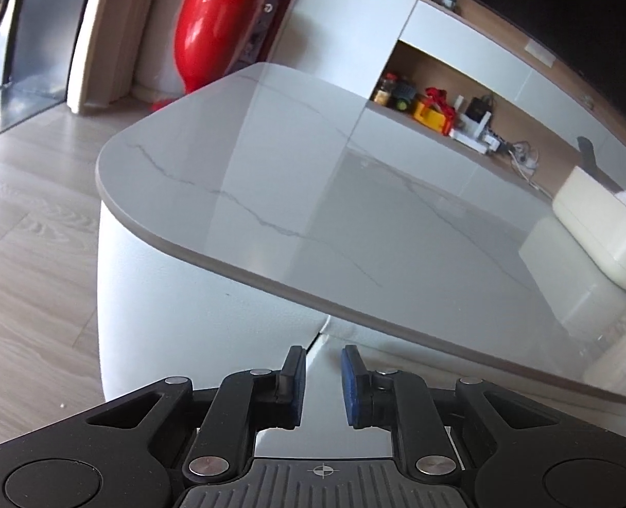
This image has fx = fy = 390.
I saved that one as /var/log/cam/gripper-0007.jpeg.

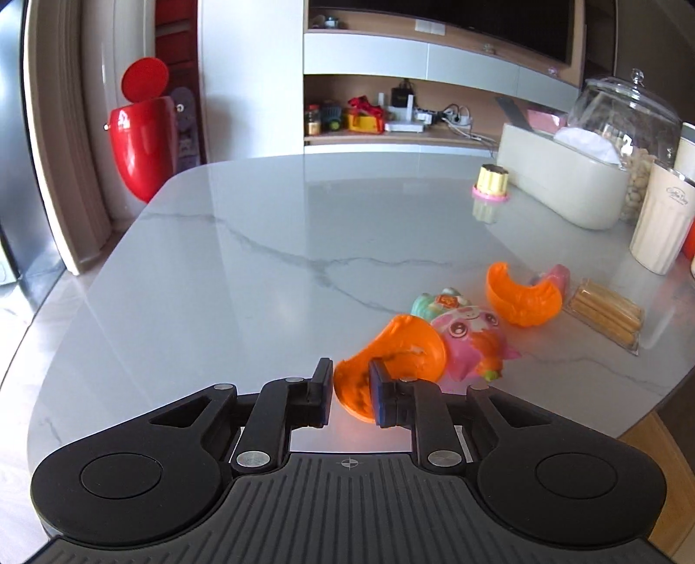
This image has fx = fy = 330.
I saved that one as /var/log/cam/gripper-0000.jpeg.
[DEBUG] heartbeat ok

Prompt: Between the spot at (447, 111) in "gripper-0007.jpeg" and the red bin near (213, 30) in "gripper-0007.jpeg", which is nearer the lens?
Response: the red bin near (213, 30) in "gripper-0007.jpeg"

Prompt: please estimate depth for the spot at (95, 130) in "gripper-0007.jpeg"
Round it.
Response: 40 in

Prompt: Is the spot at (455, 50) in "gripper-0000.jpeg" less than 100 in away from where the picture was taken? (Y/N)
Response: Y

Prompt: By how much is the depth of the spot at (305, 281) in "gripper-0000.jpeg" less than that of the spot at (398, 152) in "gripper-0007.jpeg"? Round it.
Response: 7 in

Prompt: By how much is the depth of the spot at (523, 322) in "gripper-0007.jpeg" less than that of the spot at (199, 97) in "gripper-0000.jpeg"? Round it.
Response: 36 in

